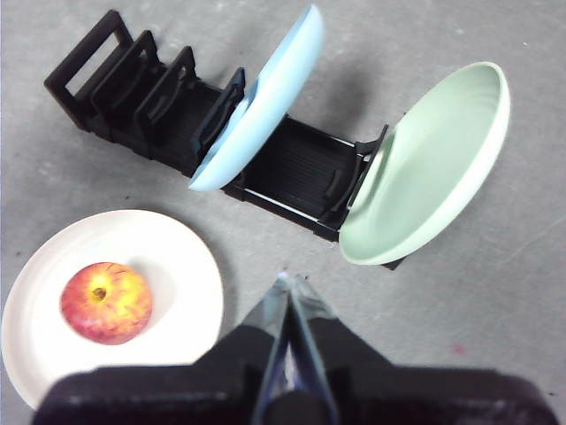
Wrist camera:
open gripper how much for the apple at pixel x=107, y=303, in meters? 0.073 m.
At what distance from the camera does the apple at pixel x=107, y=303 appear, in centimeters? 33.2 cm.
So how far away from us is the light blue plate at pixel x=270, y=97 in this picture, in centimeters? 28.1 cm.
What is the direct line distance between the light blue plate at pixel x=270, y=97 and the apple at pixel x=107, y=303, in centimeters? 21.4 cm.
